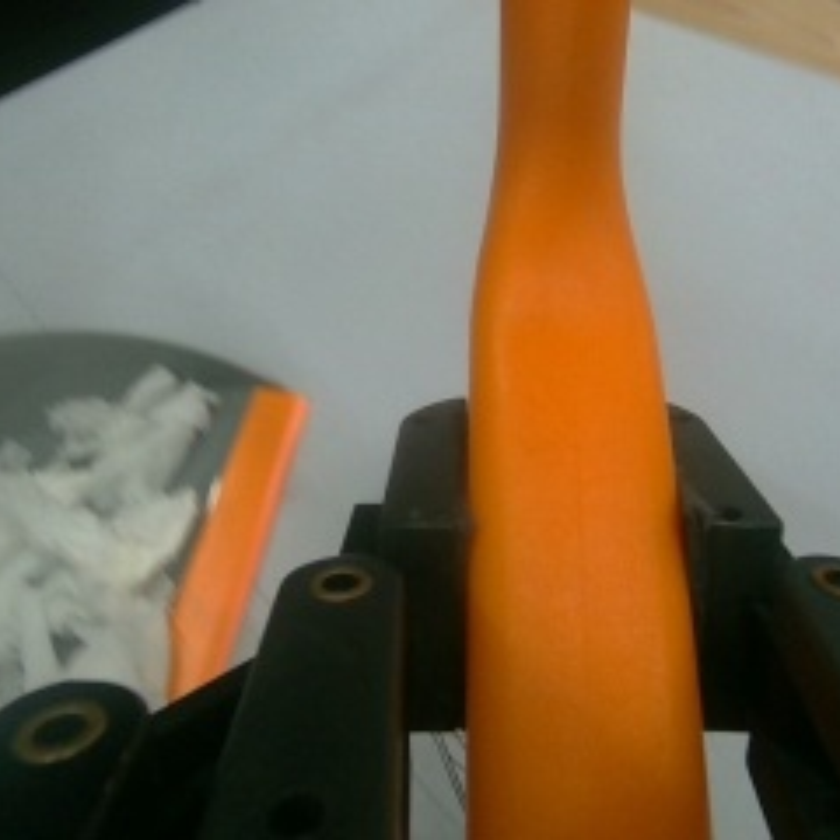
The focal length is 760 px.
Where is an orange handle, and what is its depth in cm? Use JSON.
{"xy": [586, 701], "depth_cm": 7.0}
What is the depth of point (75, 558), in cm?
21.9
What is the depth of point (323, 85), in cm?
35.1
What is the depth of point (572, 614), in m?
0.07
